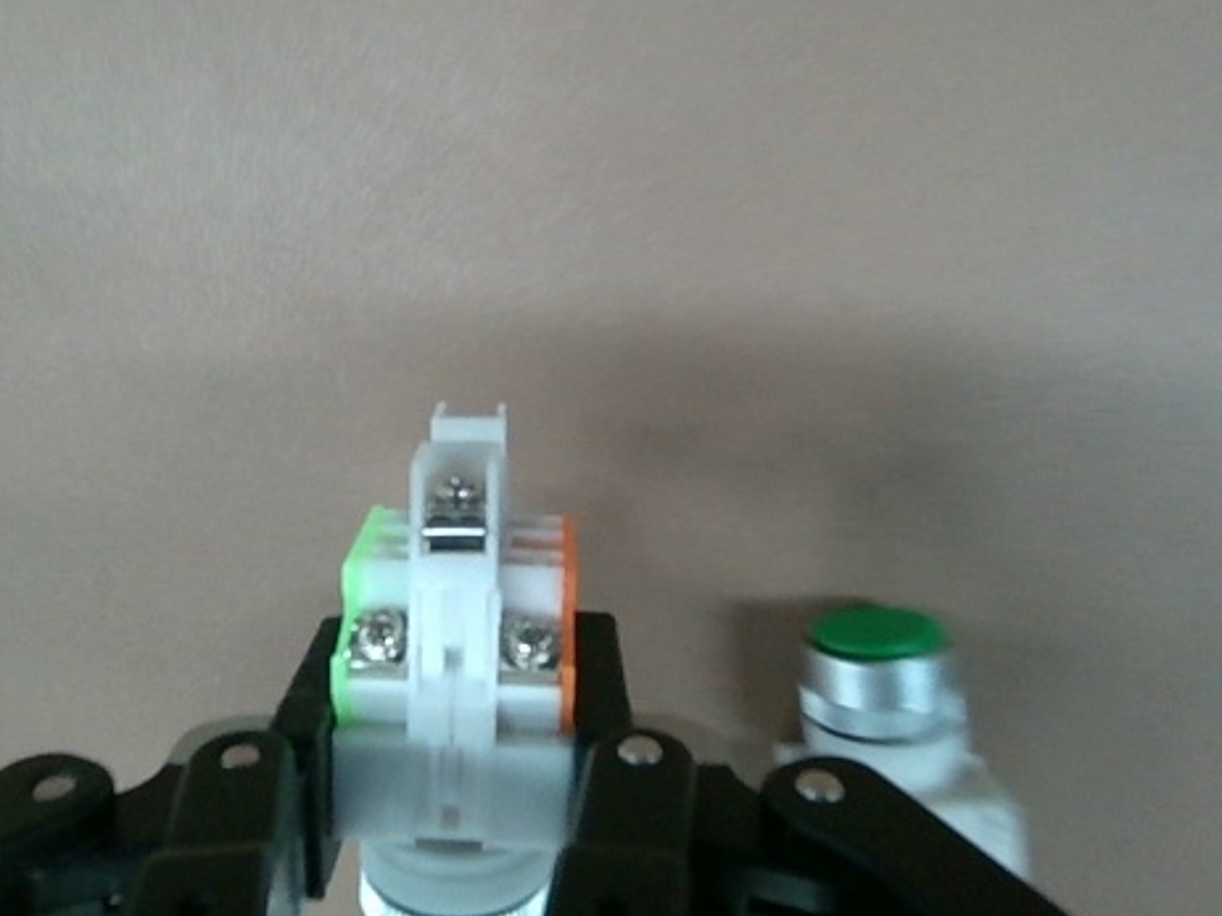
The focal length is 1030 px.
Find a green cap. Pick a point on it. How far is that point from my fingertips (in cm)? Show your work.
Where the fingertips would meet: at (464, 712), depth ≈ 16.4 cm
Green cap: at (874, 632), depth ≈ 19.6 cm
Ahead = object depth − fingertip depth = 19.6 − 16.4 = 3.2 cm
Right of the fingertips ≈ 7.7 cm
Down from the fingertips ≈ -0.3 cm
Total distance = √(ahead² + right² + down²) = √(3.2² + 7.7² + (-0.3)²) = 8.3 cm
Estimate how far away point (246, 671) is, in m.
0.216
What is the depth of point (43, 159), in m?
0.213
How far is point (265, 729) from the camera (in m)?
0.123
